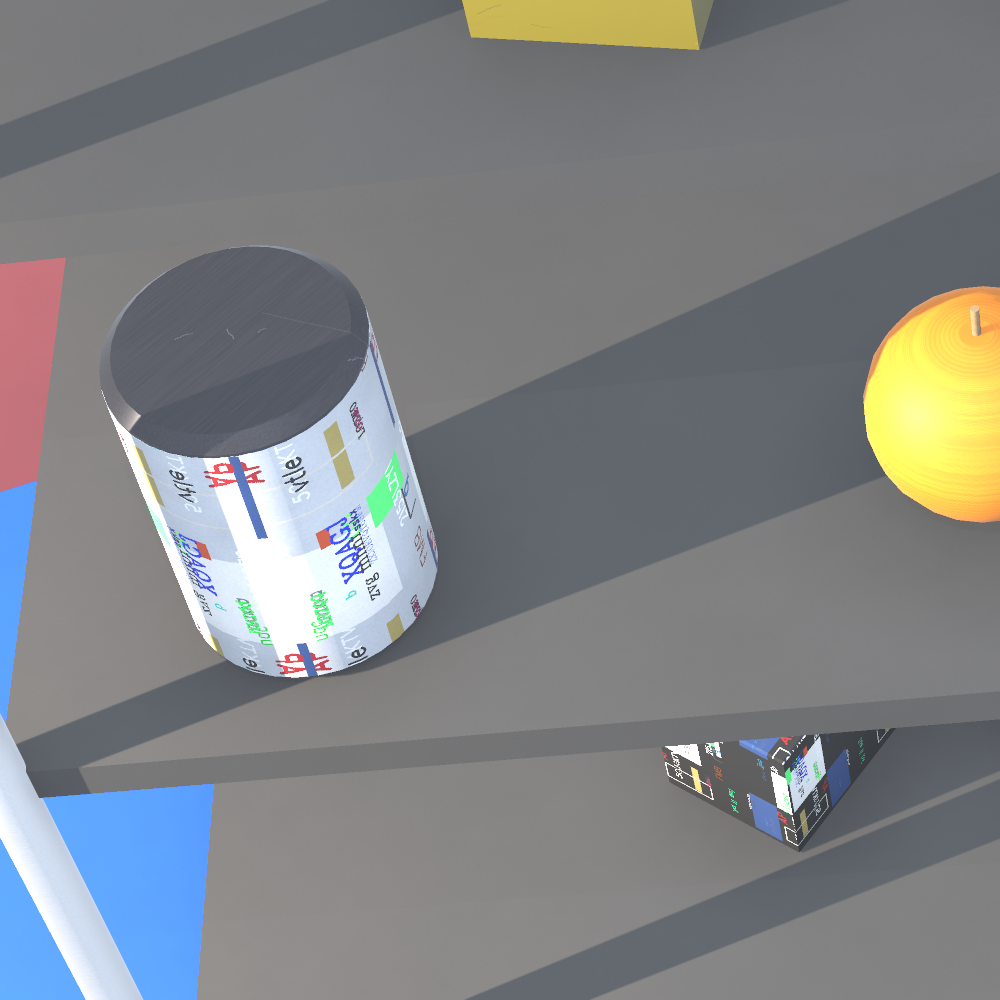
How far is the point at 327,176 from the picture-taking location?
29.90 inches

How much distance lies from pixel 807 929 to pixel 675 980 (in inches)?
1.90

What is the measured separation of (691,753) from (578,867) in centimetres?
5.8

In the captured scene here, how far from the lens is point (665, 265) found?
3.368 ft

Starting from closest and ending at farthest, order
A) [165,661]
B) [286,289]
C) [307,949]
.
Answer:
[286,289] < [165,661] < [307,949]

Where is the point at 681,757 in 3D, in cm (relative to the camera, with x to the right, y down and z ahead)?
(6.3, 8.9, 115.3)

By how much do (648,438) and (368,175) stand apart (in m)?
0.246

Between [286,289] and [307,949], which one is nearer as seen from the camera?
[286,289]

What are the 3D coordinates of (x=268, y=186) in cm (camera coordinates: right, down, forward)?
(-5.3, -7.2, 76.1)

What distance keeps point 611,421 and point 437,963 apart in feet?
0.805

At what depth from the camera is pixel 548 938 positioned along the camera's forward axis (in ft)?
3.754

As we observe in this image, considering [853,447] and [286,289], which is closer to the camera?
[286,289]

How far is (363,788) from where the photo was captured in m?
1.196

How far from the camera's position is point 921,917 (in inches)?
44.29

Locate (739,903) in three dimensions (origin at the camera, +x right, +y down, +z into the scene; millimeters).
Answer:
(82, 138, 1140)

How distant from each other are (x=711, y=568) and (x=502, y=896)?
0.245m

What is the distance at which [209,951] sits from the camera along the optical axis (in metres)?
1.164

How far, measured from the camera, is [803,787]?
44.37 inches

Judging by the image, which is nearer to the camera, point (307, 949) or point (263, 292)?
point (263, 292)

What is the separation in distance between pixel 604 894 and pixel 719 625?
237 mm

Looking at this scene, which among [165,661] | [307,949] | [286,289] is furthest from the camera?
[307,949]

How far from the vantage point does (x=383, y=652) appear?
3.125 ft

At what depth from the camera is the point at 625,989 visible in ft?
3.697
